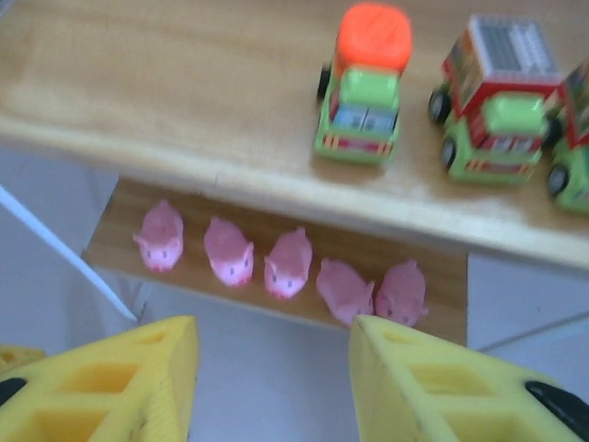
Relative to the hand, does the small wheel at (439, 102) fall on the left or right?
right
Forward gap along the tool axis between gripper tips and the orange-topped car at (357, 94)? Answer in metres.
0.068
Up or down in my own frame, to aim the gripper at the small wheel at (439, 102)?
up
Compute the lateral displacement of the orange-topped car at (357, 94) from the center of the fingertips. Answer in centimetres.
2.7 to the right
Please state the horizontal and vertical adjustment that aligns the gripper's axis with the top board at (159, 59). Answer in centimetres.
5.0 to the left and 4.1 up
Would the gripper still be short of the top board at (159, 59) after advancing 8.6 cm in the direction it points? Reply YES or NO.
YES
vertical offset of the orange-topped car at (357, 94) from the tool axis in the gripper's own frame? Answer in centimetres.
3.8 up
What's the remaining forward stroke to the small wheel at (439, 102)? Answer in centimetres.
9.4
